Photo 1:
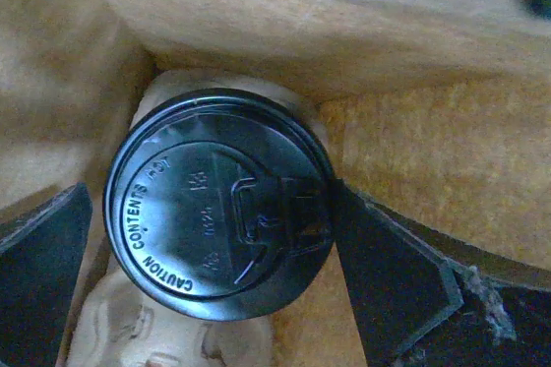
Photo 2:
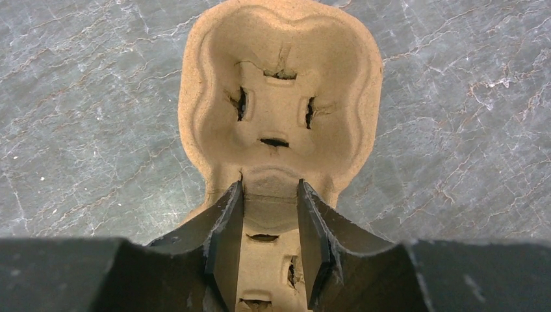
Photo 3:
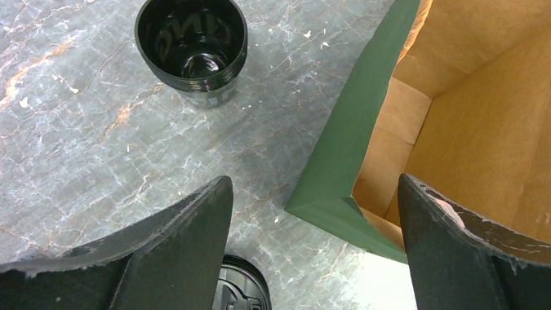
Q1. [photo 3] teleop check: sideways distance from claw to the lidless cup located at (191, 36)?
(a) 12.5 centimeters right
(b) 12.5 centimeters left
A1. b

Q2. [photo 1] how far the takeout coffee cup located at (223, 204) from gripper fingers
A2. 1.5 centimeters

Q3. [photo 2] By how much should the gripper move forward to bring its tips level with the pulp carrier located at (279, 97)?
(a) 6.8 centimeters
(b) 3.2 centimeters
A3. a

